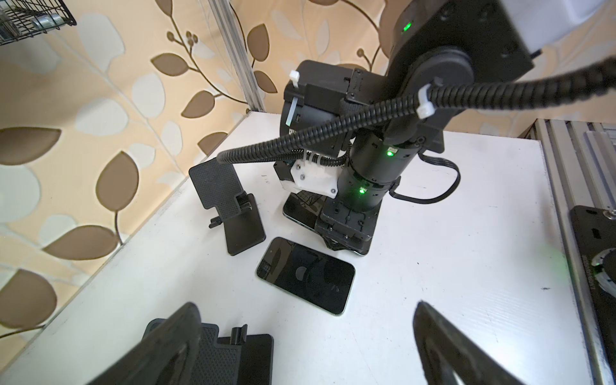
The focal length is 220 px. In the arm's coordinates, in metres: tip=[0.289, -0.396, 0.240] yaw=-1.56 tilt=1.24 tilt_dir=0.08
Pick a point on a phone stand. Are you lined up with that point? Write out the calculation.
Phone stand: pixel (221, 193)
Spot straight below the gripper: (342, 378)
Error right in the picture ~ -0.165 m
Error up in the picture ~ 0.217 m
Picture right, in the arm's axes = (cos(yaw), sin(yaw)) = (cos(-1.56), sin(-1.56)) = (0.011, -1.000)
Picture up, in the arm's axes = (-sin(yaw), cos(yaw)) = (1.000, 0.011)
Move = error right * picture right + error up * picture up = -0.165 * (0.011, -1.000) + 0.217 * (1.000, 0.011) = (0.215, 0.167) m
Target = tip + move = (0.289, -0.396) + (0.215, 0.167) = (0.504, -0.229) m
Distance to move = sqrt(0.215**2 + 0.167**2) = 0.272 m
Lined up (within 0.02 m)? 0.272 >= 0.02, so no
